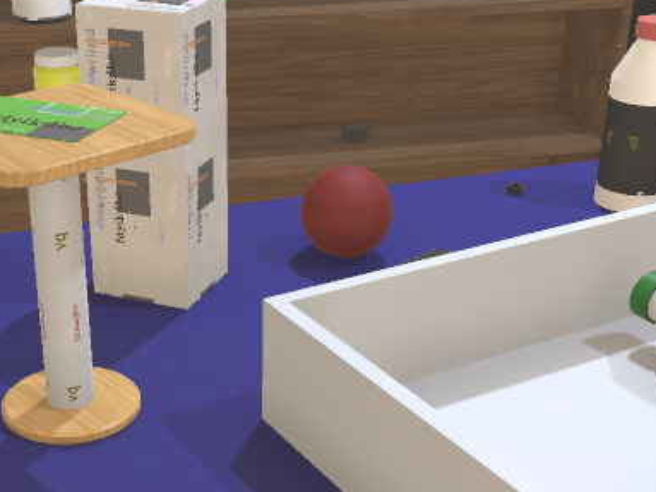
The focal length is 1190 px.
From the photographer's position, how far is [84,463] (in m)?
0.619

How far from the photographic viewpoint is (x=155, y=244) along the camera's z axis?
783 millimetres

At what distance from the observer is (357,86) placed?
1.759 meters

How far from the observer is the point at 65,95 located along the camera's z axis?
651mm

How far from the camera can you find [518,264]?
0.723 meters

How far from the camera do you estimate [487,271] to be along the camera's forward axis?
0.711m

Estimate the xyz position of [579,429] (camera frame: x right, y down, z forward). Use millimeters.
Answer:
(138, 101, 664)

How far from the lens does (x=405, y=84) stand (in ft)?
5.835

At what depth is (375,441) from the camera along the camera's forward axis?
56.8 centimetres

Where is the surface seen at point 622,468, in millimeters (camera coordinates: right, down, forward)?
(153, 116, 629)
